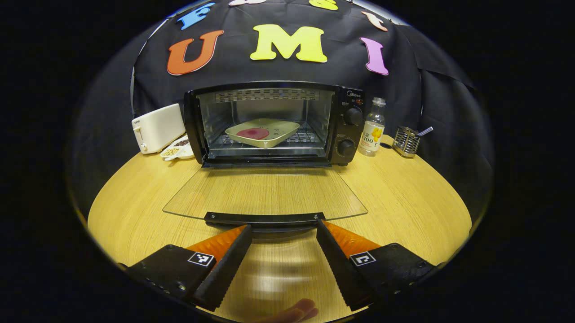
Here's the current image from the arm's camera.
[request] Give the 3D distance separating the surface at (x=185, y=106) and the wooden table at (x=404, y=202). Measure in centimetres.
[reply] 46.8
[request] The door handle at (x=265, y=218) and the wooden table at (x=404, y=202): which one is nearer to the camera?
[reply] door handle
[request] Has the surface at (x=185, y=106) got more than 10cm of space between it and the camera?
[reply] Yes.
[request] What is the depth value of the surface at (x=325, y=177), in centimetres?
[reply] 28.3
